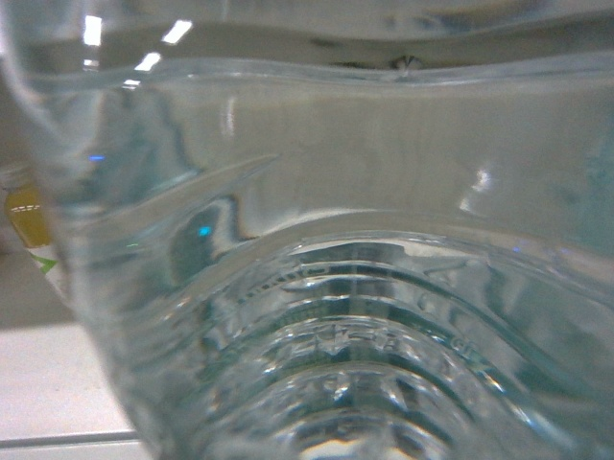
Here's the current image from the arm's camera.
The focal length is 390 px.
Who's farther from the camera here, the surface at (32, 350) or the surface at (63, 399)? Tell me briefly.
The surface at (32, 350), by depth.
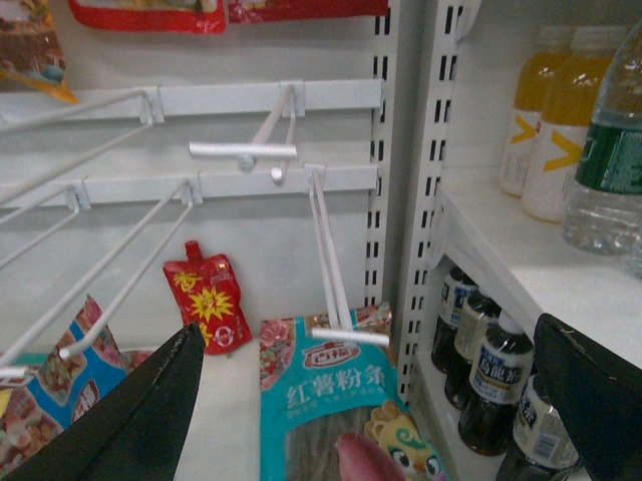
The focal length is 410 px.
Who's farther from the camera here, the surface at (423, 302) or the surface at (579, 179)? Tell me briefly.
The surface at (423, 302), by depth.
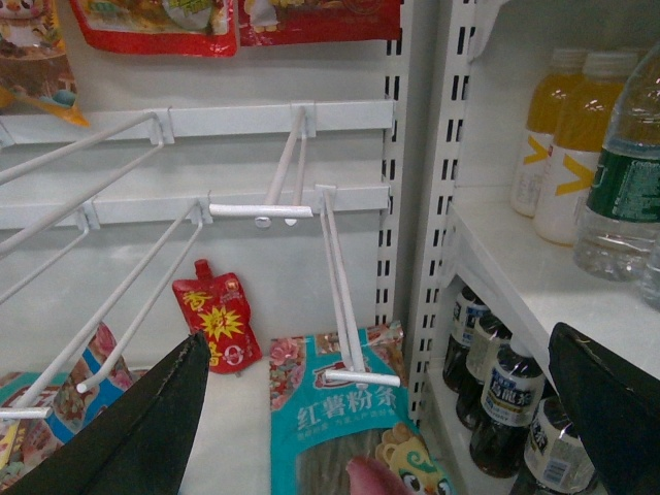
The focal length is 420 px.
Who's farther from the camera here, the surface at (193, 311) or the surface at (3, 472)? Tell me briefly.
The surface at (193, 311), by depth.
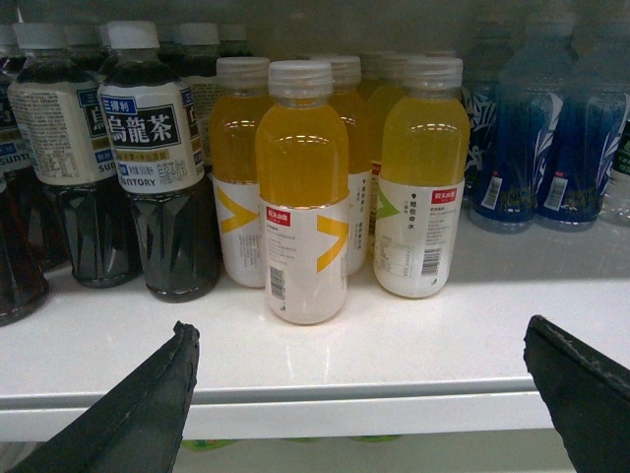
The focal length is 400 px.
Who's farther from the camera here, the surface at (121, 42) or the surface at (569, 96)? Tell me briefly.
The surface at (569, 96), by depth.
